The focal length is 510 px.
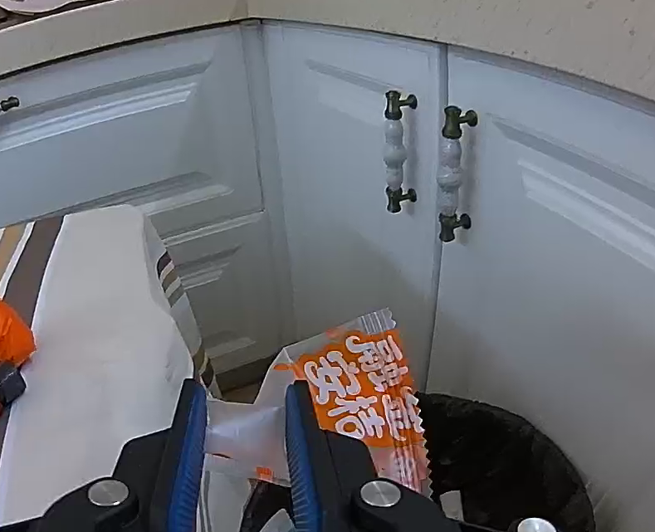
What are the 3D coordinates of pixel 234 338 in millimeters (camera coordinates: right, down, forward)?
(-174, 137, 952)

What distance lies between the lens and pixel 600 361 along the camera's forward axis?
33.3cm

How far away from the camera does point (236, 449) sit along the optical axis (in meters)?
0.139

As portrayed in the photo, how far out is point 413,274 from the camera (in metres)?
0.543

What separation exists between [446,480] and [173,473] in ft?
1.460

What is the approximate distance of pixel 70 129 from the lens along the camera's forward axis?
63.0 cm

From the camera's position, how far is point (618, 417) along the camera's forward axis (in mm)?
323

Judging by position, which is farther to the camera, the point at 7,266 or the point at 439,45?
the point at 439,45

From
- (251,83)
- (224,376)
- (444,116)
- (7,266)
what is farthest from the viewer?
(224,376)

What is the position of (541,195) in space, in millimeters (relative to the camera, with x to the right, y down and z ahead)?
(158, -51, 350)

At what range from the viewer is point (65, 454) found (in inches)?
7.73

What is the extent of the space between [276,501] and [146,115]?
1.793 ft

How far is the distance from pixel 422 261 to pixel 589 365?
0.219m

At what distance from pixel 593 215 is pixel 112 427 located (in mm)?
315

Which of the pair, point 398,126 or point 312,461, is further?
point 398,126

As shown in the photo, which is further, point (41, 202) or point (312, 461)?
point (41, 202)

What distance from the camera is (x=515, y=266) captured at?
0.399 meters

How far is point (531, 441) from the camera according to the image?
0.400 meters

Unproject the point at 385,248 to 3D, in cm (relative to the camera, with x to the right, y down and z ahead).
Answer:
(6.7, -2.0, 58.7)

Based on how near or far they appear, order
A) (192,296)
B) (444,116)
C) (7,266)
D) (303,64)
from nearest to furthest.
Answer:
(7,266) → (444,116) → (303,64) → (192,296)

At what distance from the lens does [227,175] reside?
788 millimetres

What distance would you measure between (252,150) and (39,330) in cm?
56.3

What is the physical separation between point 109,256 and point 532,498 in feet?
1.330
